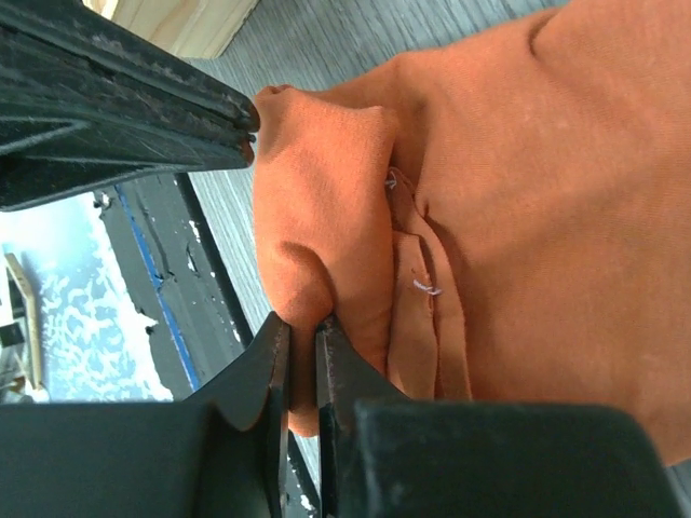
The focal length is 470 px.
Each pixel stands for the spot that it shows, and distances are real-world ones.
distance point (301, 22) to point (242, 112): 0.068m
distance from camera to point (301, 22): 0.157m
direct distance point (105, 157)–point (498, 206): 0.099m
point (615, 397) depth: 0.105m
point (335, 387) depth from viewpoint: 0.085m
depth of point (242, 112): 0.107m
